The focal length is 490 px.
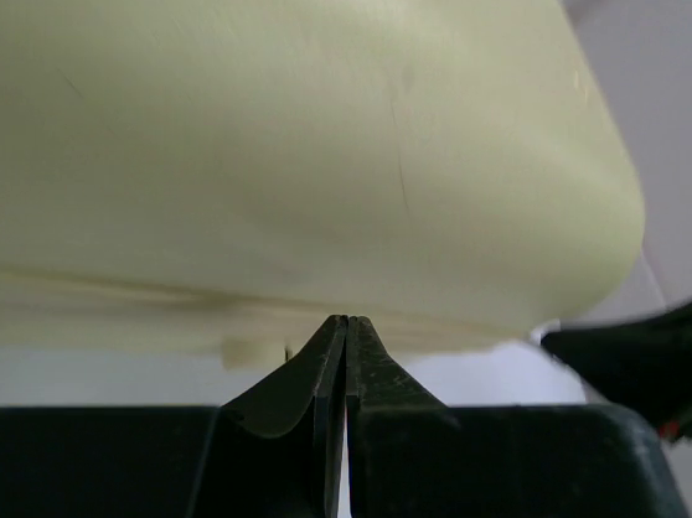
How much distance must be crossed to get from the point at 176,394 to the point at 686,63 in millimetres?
827

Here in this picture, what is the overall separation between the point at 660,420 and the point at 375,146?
28.2 centimetres

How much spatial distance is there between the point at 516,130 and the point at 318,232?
0.312ft

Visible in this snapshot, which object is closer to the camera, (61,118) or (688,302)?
(61,118)

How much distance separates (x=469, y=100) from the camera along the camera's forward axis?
0.176 m

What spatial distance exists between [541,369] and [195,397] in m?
0.503

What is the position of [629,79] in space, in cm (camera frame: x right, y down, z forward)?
(45.3, -28.6, 75.8)

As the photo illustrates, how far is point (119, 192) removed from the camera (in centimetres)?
12.4

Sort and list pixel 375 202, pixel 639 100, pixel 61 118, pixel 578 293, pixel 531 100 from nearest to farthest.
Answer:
pixel 61 118 < pixel 375 202 < pixel 531 100 < pixel 578 293 < pixel 639 100

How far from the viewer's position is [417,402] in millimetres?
80

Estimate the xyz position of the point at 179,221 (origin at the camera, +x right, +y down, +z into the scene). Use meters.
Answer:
(-0.046, -0.010, 0.137)

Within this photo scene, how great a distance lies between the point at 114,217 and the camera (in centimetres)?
13.0

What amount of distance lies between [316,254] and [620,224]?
0.186 meters

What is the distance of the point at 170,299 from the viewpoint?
16.9 centimetres

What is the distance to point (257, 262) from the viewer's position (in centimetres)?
16.3

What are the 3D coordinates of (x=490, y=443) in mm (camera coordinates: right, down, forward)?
(10, 12, 32)

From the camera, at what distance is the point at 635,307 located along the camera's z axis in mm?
718

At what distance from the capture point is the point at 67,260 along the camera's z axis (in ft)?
0.453

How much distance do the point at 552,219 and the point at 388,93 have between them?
4.39 inches

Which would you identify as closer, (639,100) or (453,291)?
(453,291)

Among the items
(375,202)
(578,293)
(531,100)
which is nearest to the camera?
(375,202)

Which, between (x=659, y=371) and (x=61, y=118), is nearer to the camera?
(x=61, y=118)

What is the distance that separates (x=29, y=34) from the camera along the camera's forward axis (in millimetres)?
98
